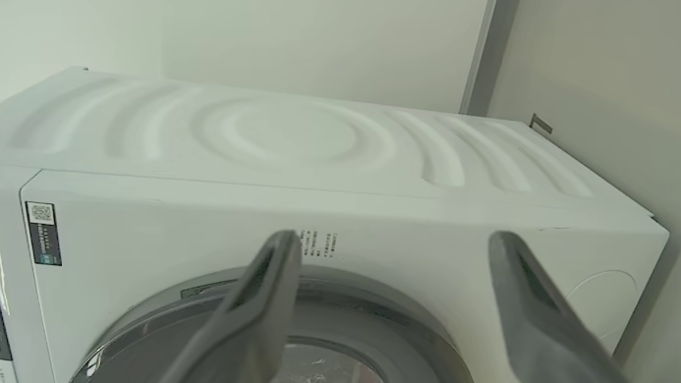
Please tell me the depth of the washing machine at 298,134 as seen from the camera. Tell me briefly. That's 62.7 centimetres.
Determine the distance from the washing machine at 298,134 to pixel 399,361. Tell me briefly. Roughly 30.9 centimetres in a straight line.
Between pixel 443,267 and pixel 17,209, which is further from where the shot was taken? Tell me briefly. Farther: pixel 443,267
